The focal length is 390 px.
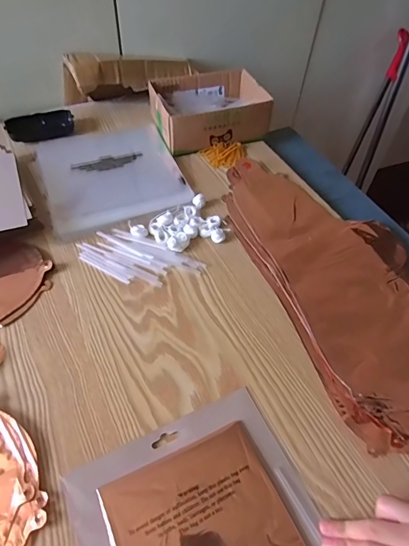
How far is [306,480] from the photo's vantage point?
14.22 inches

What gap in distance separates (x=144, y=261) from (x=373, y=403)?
312 mm

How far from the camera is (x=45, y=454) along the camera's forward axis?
361mm

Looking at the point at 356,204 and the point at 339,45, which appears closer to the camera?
the point at 356,204

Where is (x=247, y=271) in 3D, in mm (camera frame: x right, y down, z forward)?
(56, -2, 506)

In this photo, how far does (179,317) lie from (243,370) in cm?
9.7

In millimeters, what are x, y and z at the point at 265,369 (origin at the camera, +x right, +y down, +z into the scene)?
(68, 106, 427)

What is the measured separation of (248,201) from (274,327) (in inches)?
8.49

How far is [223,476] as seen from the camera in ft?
1.154

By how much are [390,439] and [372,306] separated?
0.518 ft

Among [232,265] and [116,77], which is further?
[116,77]

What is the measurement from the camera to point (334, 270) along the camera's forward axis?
0.507 m

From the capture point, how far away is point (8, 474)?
34.7 centimetres

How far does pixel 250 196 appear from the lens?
0.594 metres

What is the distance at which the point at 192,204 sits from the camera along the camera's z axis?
56.9cm

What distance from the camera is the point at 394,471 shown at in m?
0.369

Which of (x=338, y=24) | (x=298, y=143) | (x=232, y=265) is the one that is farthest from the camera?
(x=338, y=24)

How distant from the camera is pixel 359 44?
3.435 feet

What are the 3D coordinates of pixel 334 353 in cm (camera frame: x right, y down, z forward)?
(14.7, 9.0, 43.9)

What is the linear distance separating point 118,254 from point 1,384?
203 mm

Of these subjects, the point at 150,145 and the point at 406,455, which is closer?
the point at 406,455

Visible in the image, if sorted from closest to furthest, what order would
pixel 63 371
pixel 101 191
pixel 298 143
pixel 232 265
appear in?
pixel 63 371 → pixel 232 265 → pixel 101 191 → pixel 298 143

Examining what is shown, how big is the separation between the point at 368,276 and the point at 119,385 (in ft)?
1.119
